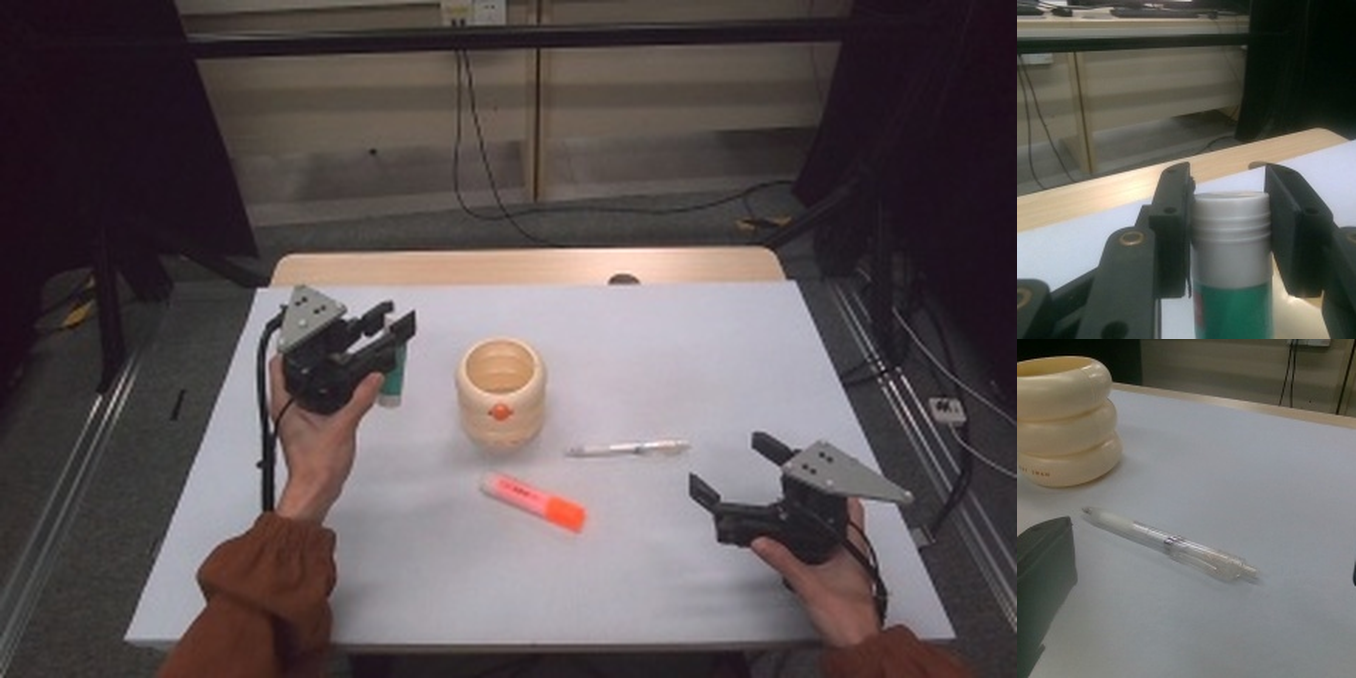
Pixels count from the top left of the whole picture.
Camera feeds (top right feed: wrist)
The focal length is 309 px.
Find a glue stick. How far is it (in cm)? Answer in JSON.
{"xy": [1232, 270], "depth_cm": 8.7}
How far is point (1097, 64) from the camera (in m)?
1.365
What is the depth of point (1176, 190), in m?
0.088
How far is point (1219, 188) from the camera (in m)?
0.425
